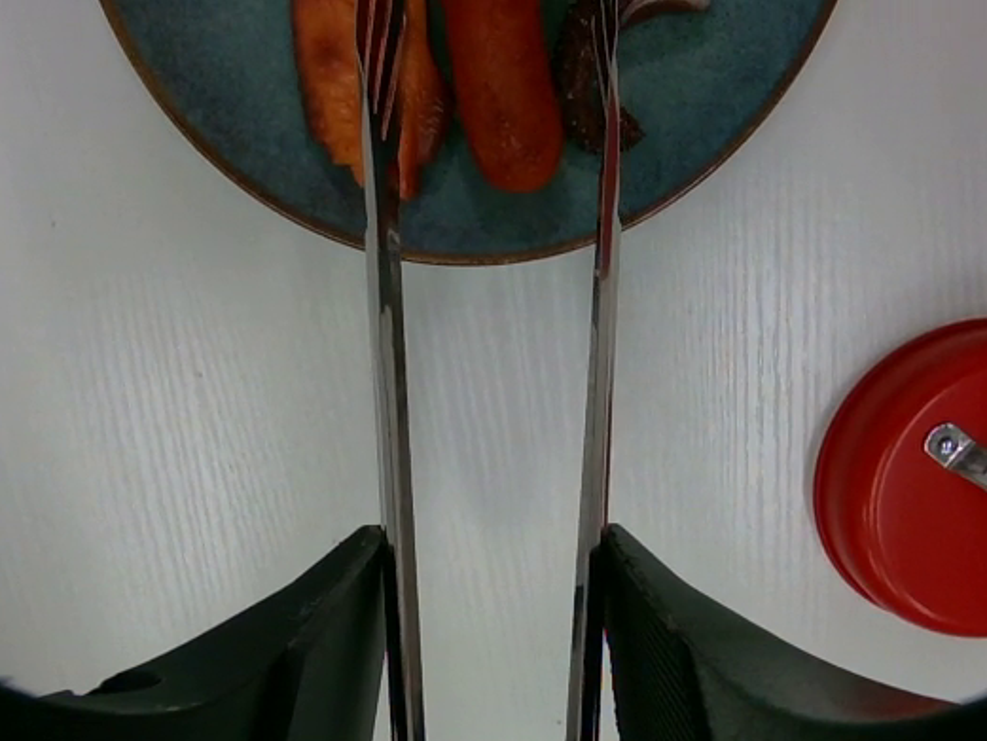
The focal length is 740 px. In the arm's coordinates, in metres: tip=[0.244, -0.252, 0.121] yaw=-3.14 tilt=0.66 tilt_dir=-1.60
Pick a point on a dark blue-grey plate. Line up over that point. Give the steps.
Dark blue-grey plate: at (213, 54)
Where the gripper would land: (487, 437)
Gap right in the picture ≈ -0.078 m
Gap up in the picture ≈ 0.117 m
Picture right, in the arm's axes = (cos(yaw), sin(yaw)) = (cos(-3.14), sin(-3.14)) = (-1.000, -0.002)
Picture up, in the arm's axes = (-sin(yaw), cos(yaw)) = (0.002, -1.000)
Move = gap right × picture right + gap up × picture up = -0.078 × (-1.000, -0.002) + 0.117 × (0.002, -1.000) = (0.078, -0.117) m
Target = tip + move = (0.244, -0.252) + (0.078, -0.117) = (0.322, -0.369) m
Distance to move = √(0.078² + (-0.117)²) = 0.141 m
Lined up before moving (within 0.02 m)? 0.141 ≥ 0.02, so no
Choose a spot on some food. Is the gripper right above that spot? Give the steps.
Food: at (495, 29)
Where the gripper would land: (487, 437)
Gap right in the picture ≈ 0.002 m
Gap up in the picture ≈ 0.117 m
Picture right, in the arm's axes = (cos(yaw), sin(yaw)) = (cos(-3.14), sin(-3.14)) = (-1.000, -0.002)
Picture up, in the arm's axes = (-sin(yaw), cos(yaw)) = (0.002, -1.000)
Move = gap right × picture right + gap up × picture up = 0.002 × (-1.000, -0.002) + 0.117 × (0.002, -1.000) = (-0.002, -0.117) m
Target = tip + move = (0.244, -0.252) + (-0.002, -0.117) = (0.242, -0.369) m
Distance to move = √((-0.002)² + (-0.117)²) = 0.117 m
Lined up (within 0.02 m)? 0.117 ≥ 0.02, so no
